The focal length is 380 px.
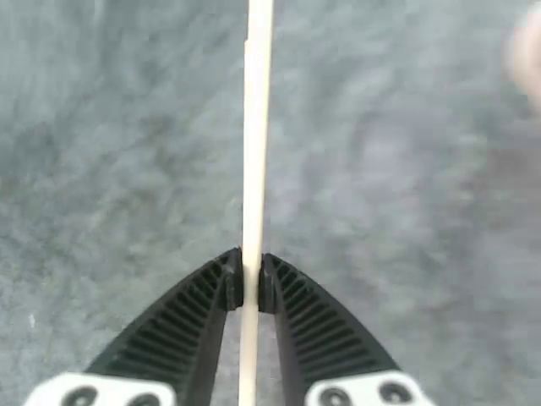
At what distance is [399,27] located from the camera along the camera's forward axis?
148 millimetres

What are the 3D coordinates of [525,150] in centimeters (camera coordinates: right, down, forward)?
(10.5, -2.0, 15.6)

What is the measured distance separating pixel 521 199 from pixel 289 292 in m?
0.114

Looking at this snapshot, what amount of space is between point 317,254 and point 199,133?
0.228 feet

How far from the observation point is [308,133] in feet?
0.505

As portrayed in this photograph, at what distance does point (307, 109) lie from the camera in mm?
153

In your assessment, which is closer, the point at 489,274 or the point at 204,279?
the point at 204,279

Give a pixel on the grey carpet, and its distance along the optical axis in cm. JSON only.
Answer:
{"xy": [101, 169], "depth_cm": 15.5}

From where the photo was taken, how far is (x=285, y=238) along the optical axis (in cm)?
16.0

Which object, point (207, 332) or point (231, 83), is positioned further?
point (231, 83)

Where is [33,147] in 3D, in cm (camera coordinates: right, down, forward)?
(-9.2, -2.0, 15.2)

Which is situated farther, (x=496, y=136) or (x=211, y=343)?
(x=496, y=136)

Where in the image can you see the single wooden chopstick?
(256,128)

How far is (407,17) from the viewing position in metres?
0.147

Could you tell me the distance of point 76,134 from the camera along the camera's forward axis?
0.152m

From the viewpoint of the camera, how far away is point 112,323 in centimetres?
16.3

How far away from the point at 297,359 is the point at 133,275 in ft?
0.318

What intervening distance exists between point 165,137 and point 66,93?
1.61 inches

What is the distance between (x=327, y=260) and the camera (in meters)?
0.161
